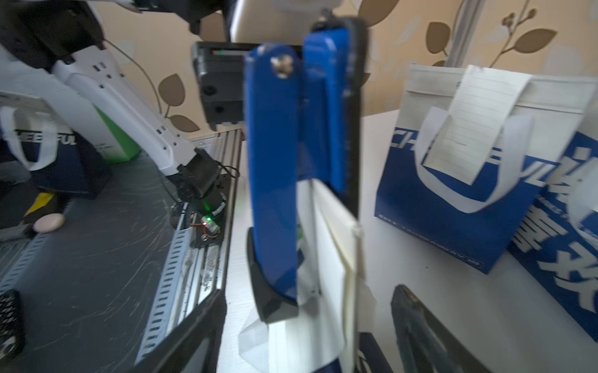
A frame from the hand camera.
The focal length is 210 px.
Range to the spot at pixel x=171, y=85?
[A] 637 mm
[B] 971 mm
[A]
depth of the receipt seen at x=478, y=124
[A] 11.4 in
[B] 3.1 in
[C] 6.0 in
[A]
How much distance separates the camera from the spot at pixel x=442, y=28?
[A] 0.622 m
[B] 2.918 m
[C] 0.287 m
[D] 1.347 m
[A]
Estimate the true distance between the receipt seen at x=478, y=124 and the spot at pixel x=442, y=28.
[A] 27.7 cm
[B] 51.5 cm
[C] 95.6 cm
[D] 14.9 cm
[B]
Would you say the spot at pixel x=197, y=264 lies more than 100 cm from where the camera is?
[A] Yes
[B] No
[B]
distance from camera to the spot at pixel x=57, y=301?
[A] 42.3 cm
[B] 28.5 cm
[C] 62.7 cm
[A]
